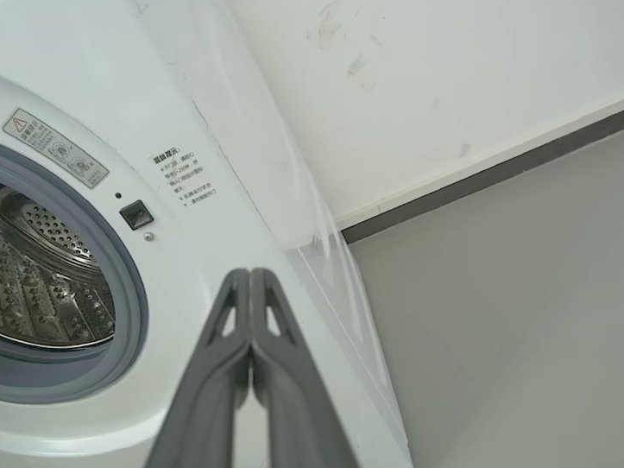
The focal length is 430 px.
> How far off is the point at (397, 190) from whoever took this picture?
1.005 m
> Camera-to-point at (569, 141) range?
0.959 m
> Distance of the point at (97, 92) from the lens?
0.279 m
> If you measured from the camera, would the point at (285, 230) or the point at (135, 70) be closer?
The point at (135, 70)
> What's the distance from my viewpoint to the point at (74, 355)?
0.522 m
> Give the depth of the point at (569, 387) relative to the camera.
0.588 m
